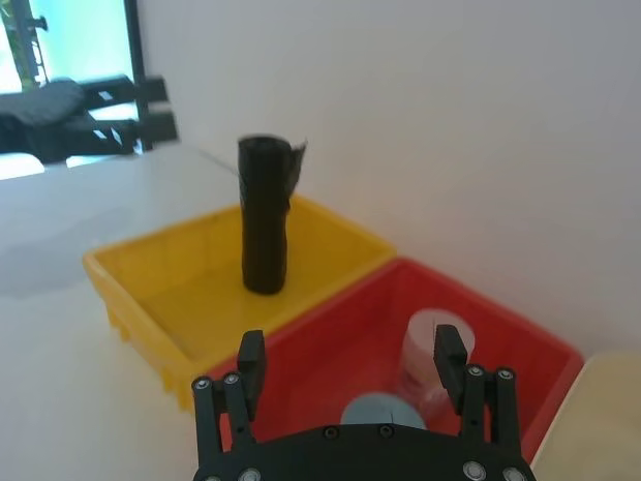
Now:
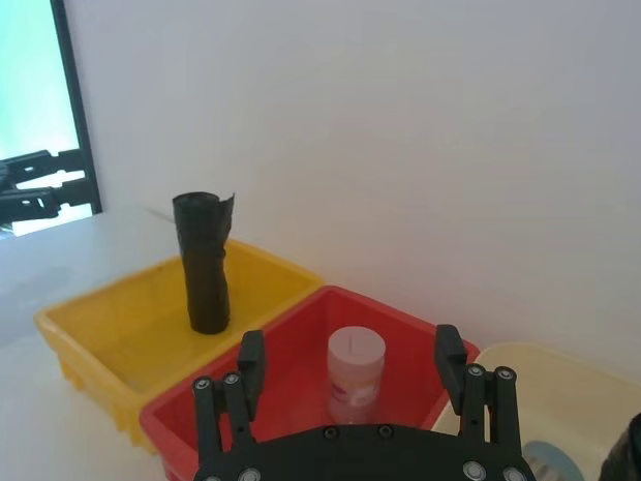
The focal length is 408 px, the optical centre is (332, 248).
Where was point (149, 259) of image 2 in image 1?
[202, 206]
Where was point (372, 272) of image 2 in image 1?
[449, 248]
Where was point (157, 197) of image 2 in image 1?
[217, 139]
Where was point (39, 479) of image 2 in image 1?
[82, 432]
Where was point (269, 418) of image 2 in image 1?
[326, 399]
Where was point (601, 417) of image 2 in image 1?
out of view
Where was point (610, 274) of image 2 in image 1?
out of view
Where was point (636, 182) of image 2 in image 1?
out of view
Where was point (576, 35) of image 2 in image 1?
out of view
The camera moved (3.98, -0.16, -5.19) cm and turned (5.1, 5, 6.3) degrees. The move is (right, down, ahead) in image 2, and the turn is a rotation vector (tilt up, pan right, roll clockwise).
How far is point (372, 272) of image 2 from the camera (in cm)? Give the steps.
Same point in image 1: (449, 248)
Lens distortion: small
Corrected for the turn = (449, 248) rotated by (-5.1, -5, -6.3) degrees = (413, 273)
Parallax in x = 413 - 372 = 41 px
Pixels from centre = 413 - 332 = 81 px
Depth = (focal length * move right - pixels from centre * move ahead) / parallax = (408 * 3.98 - 81 * (-5.19)) / 41 = (1623.84 - (-420.39)) / 41 = 2044.23 / 41 = 49.9 cm
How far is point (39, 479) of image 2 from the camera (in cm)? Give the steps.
Same point in image 1: (82, 432)
Lens distortion: small
Corrected for the turn = (82, 432) rotated by (-5.1, -5, -6.3) degrees = (42, 523)
Parallax in y = 523 - 479 = 44 px
Pixels from centre = 523 - 248 = 275 px
Depth = (focal length * move down - pixels from centre * move ahead) / parallax = (408 * (-0.16) - 275 * (-5.19)) / 44 = (-65.28 - (-1427.25)) / 44 = 1361.97 / 44 = 31.0 cm
